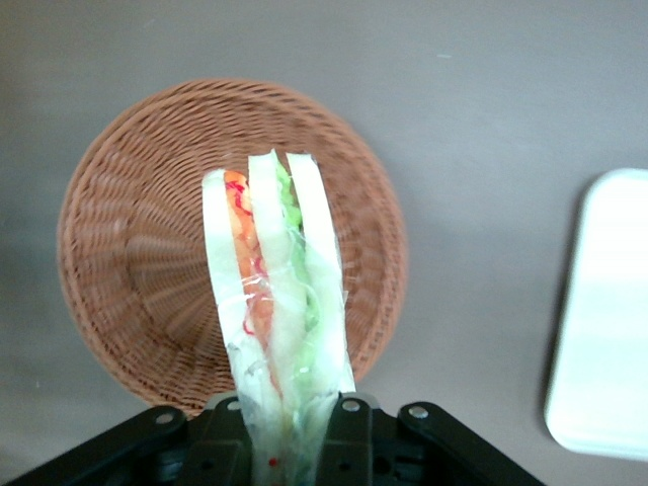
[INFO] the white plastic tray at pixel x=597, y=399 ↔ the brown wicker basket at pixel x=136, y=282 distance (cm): 45.5
